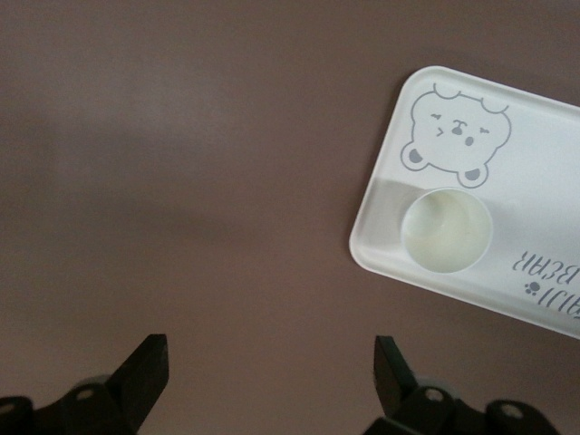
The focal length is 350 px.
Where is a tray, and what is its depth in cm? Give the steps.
Position in the image: (518, 163)
Edge pixels: (460, 299), (528, 92)
Apparent size = sqrt((528 - 460)^2 + (299 - 92)^2) = 218 px
True size ≈ 22.3 cm
Distance from the camera = focal length * true size / apparent size = 350 * 22.3 / 218 = 35.8 cm
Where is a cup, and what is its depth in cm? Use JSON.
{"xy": [448, 226], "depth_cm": 37.7}
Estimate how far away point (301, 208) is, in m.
0.396
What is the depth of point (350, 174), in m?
0.384
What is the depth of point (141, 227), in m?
0.420
